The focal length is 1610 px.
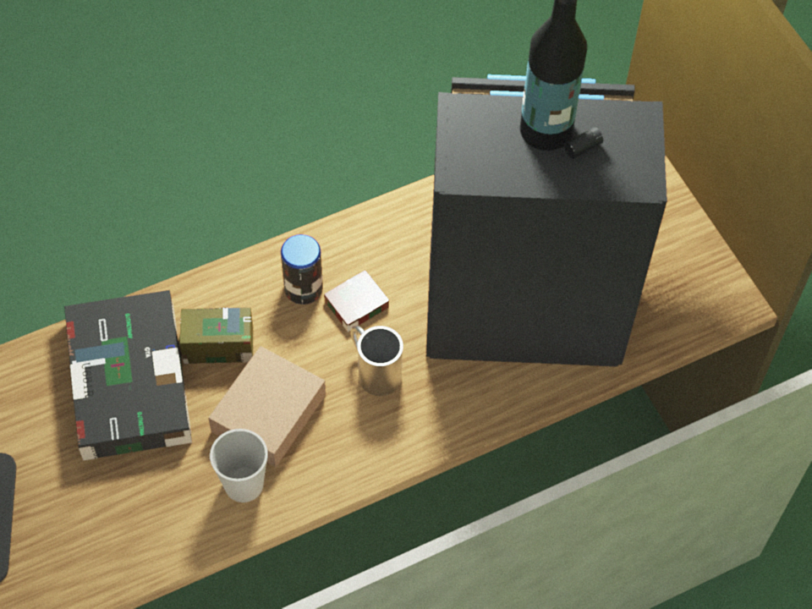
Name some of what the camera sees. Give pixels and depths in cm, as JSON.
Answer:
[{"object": "mug", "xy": [378, 359], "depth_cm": 264.8}, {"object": "can", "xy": [302, 269], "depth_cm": 260.3}]

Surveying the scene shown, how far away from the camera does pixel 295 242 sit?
262.2cm

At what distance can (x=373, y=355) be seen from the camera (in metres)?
2.637

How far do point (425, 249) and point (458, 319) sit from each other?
258 mm

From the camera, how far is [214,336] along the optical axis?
2591 millimetres

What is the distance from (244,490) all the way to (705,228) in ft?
3.054

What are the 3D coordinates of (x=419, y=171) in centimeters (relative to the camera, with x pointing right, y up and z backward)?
(3.0, 30.6, -369.4)

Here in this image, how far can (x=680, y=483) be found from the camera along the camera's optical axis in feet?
8.526

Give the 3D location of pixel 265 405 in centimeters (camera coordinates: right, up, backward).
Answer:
(-22.3, -16.0, -255.1)

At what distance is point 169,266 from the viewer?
3553mm

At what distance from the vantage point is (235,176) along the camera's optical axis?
144.84 inches

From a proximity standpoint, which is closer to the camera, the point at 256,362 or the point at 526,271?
the point at 526,271

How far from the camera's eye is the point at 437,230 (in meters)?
2.322

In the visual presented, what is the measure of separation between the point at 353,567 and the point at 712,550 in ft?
2.313

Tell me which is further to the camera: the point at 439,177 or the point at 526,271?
the point at 526,271

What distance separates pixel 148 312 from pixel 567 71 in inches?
34.21

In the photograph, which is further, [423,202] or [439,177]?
[423,202]

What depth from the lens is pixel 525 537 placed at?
2463 mm
